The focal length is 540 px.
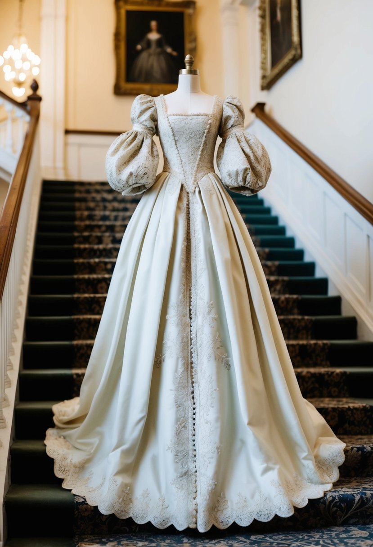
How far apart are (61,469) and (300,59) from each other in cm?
402

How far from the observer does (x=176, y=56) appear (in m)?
6.90

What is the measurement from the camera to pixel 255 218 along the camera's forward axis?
491 cm

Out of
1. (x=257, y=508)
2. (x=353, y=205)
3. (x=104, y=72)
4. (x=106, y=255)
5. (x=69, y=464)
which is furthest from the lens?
(x=104, y=72)

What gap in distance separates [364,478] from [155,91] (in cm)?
563

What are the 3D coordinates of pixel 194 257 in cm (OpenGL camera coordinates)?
(3, 6, -215)

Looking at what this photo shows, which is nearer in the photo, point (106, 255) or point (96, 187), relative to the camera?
point (106, 255)

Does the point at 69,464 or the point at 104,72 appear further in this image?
the point at 104,72

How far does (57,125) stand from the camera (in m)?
6.62

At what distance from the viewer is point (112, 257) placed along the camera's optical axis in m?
4.32

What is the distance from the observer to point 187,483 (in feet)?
6.27

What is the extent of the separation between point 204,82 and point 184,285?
213 inches

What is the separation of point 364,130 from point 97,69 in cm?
430

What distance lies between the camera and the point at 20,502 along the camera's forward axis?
2082 millimetres

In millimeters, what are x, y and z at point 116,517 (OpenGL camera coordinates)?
(-260, -911, -2002)

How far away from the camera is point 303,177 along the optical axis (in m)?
4.42

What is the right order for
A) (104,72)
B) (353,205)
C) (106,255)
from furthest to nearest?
(104,72) → (106,255) → (353,205)

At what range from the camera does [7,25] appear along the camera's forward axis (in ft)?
21.6

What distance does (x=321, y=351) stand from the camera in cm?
327

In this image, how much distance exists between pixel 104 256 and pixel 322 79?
2.24 meters

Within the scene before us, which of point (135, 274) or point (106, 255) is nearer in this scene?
point (135, 274)

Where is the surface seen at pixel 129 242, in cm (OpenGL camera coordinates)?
(-24, 13, -224)

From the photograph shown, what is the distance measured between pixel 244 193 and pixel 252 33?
466 centimetres
